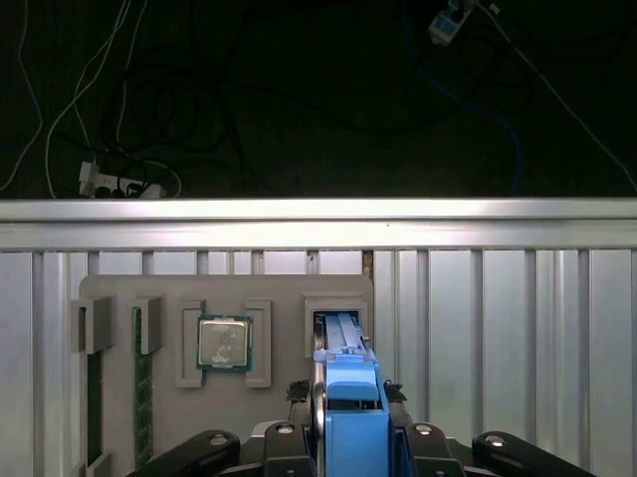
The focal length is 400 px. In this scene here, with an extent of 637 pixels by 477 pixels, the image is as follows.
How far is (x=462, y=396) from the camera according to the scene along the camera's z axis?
0.283 meters

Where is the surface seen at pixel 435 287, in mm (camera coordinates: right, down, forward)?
(84, 32, 283)

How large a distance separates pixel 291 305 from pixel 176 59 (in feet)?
3.452

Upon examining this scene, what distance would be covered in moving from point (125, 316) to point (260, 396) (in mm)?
108

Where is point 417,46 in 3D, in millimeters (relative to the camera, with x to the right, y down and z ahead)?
(274, -545, 1080)

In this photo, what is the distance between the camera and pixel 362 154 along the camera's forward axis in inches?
42.85

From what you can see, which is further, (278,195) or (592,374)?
(278,195)

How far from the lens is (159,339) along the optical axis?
0.267 m

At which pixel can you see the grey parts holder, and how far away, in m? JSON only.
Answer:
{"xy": [279, 406], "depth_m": 0.273}

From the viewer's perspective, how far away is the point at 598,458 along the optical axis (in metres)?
0.283

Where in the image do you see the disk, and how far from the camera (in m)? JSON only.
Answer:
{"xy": [349, 398], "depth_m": 0.135}

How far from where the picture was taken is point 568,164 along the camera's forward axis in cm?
110.0

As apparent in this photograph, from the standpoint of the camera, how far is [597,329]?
284 mm

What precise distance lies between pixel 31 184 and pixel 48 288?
1057mm

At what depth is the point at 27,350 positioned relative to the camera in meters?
0.279

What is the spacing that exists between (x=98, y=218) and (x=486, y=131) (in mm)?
1067

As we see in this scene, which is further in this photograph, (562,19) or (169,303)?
(562,19)

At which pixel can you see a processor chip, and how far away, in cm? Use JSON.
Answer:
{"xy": [224, 342], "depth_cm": 26.1}

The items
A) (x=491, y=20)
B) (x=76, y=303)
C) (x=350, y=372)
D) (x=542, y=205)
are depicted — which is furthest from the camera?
(x=491, y=20)

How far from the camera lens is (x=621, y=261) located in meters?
0.284
